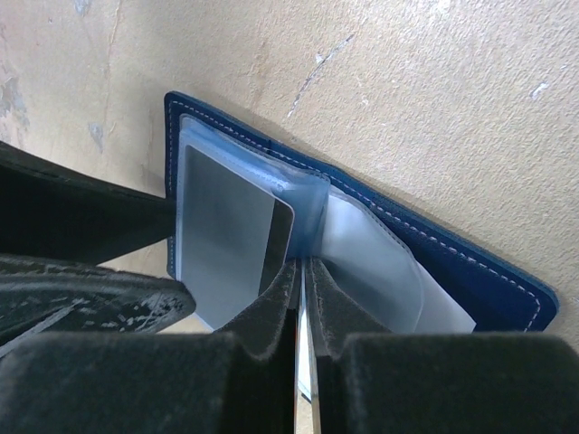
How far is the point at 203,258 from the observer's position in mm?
172

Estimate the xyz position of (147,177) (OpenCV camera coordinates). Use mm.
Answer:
(-75, -21, 211)

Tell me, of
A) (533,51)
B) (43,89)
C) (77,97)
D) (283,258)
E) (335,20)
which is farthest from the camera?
(43,89)

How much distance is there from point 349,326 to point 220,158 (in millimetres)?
90

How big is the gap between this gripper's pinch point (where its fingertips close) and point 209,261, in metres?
0.044

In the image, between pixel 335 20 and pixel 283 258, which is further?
pixel 283 258

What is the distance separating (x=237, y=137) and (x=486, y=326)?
0.355 ft

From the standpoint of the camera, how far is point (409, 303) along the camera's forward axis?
122 mm

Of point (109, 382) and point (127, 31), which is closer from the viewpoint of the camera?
point (109, 382)

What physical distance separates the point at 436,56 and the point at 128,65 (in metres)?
0.149

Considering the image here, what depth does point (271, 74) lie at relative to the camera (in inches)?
5.43

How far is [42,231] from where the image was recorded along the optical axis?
0.531 ft

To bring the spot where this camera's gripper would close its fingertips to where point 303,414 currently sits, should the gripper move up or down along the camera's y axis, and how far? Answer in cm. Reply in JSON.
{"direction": "down", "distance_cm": 4.0}

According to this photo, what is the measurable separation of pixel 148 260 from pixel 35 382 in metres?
0.220

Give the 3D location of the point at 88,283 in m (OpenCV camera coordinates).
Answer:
(-0.059, 0.020, 0.117)

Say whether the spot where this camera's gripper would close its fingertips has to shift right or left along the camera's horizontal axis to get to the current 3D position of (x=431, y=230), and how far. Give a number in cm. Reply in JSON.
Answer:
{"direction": "right", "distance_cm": 3.7}

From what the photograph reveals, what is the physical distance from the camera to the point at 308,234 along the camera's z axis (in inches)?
5.40

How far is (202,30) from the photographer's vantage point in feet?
0.501

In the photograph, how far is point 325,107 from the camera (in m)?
0.128

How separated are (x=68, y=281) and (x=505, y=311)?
12.4 cm

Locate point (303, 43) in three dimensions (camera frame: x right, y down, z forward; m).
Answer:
(0.005, -0.055, 0.126)

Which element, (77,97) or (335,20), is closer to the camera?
(335,20)

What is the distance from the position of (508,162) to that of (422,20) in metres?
0.043

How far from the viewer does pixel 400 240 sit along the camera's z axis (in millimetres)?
121

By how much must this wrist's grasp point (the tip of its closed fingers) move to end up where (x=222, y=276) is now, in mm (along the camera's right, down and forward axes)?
(-34, 7, 18)

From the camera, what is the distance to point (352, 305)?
9.5 cm

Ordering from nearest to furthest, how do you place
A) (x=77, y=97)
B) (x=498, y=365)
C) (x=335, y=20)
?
(x=498, y=365)
(x=335, y=20)
(x=77, y=97)
